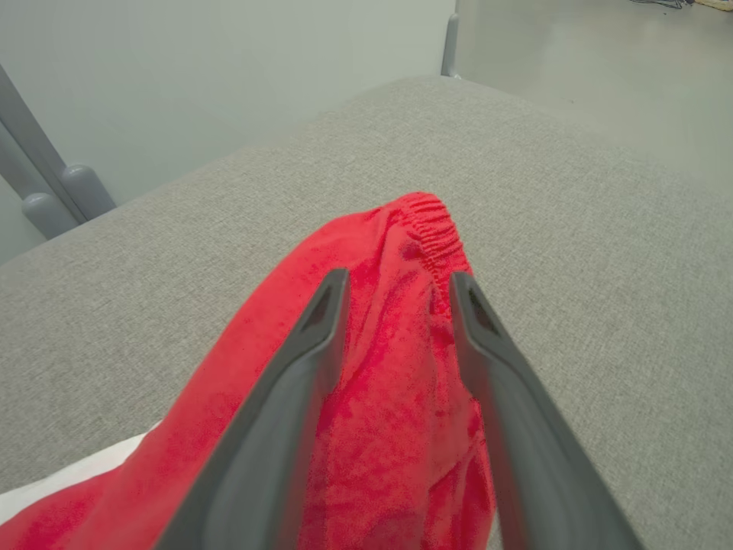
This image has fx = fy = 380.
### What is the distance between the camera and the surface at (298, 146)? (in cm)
32.8

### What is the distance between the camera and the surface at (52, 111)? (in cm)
44.0

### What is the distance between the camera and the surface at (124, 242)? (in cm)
25.1

